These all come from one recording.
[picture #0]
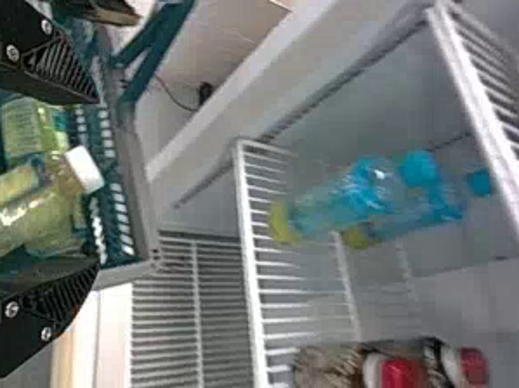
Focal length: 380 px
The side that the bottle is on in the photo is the right.
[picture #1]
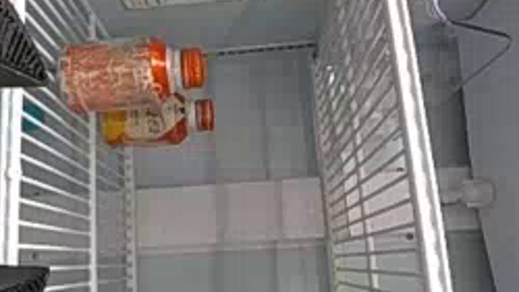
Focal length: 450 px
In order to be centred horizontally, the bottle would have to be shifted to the right.
